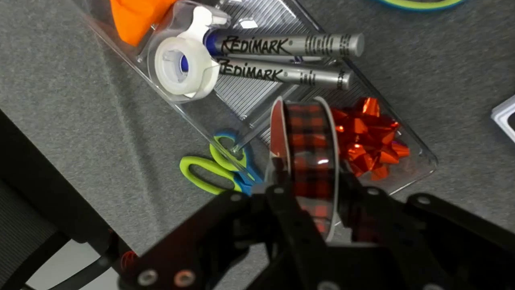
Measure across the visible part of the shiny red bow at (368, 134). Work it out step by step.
Physical span ~ 6.6 cm
Edge pixels: (358, 101), (382, 178)
Span in pixels = sqrt((382 - 358)**2 + (178 - 101)**2) = 81 px
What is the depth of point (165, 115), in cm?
33.3
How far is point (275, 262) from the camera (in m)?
0.089
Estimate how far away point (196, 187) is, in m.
0.367
